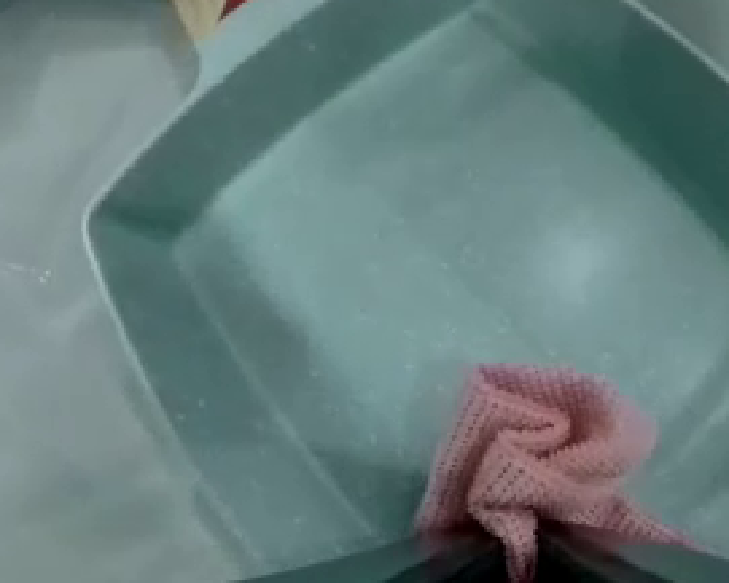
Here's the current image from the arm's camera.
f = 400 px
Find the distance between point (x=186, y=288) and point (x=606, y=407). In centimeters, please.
13.7 centimeters.
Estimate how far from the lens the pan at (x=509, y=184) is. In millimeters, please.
120 millimeters.
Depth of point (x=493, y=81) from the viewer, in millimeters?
129 millimeters.
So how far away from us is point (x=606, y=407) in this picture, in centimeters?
9.0 centimeters.
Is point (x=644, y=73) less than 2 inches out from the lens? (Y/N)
N.
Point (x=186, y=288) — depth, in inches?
5.7 inches.
